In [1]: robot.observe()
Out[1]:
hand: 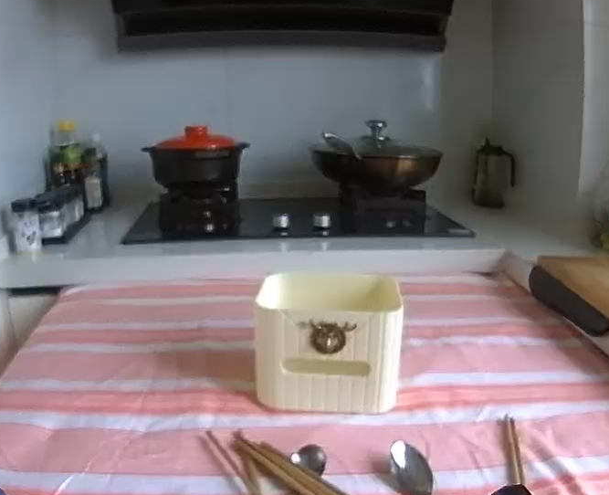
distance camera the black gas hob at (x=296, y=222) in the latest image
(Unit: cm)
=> 127cm
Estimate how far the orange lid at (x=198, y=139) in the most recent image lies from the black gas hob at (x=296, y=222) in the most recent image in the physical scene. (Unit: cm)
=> 29cm
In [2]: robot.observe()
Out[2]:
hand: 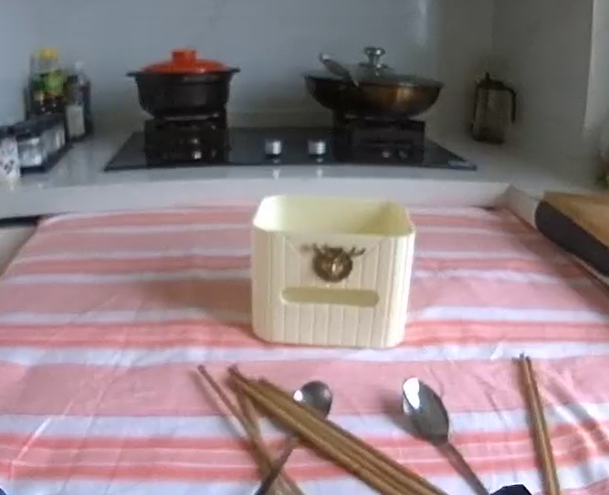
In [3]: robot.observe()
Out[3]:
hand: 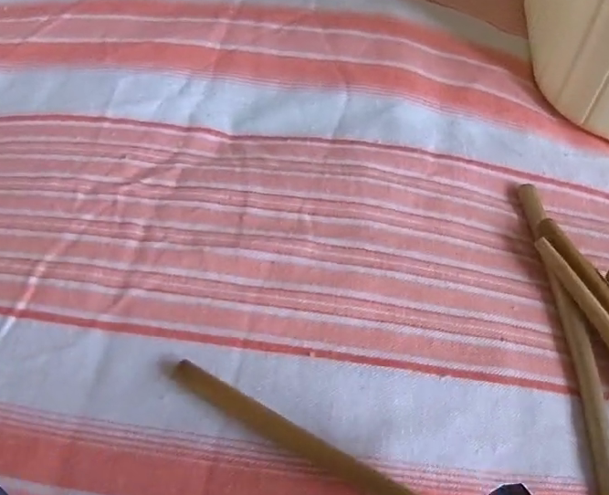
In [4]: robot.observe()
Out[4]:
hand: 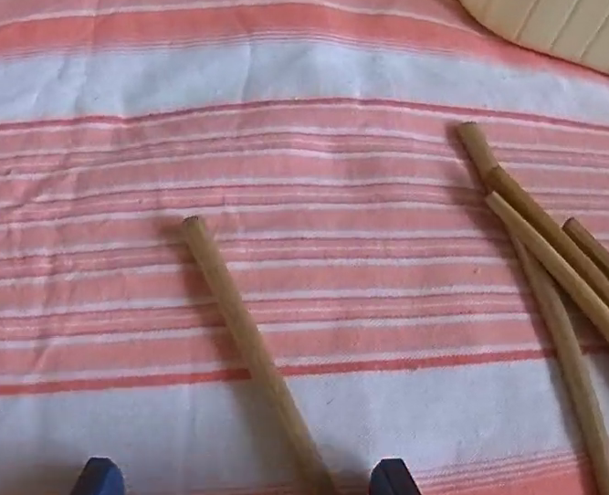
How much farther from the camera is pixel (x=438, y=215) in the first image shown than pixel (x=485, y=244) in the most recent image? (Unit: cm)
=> 123cm
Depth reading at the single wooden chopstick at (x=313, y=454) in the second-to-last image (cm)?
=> 13cm
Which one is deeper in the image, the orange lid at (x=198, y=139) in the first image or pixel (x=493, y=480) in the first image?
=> the orange lid at (x=198, y=139) in the first image
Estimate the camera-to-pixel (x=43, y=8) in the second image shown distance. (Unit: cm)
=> 132cm
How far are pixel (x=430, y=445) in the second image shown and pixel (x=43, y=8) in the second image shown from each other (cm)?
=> 144cm
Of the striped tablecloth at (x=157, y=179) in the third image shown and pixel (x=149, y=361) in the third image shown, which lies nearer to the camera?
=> pixel (x=149, y=361) in the third image shown
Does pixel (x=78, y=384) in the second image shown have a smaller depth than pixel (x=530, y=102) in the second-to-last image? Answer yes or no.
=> no
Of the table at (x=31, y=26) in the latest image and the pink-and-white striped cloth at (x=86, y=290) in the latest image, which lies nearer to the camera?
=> the pink-and-white striped cloth
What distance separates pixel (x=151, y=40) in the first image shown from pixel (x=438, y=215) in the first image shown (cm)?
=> 86cm
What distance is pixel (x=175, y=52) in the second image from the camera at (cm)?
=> 118cm
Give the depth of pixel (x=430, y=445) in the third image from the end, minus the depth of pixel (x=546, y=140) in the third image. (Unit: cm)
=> 24cm
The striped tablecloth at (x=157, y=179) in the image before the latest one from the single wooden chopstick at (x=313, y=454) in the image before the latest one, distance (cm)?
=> 10cm
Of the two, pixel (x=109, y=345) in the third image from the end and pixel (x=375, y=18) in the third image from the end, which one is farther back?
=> pixel (x=375, y=18) in the third image from the end
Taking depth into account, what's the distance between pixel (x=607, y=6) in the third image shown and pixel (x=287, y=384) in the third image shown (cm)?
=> 18cm
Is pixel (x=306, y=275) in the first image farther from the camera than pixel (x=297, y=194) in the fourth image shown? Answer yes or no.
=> yes
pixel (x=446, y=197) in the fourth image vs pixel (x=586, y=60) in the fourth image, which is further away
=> pixel (x=586, y=60) in the fourth image
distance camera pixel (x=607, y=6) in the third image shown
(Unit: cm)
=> 18cm
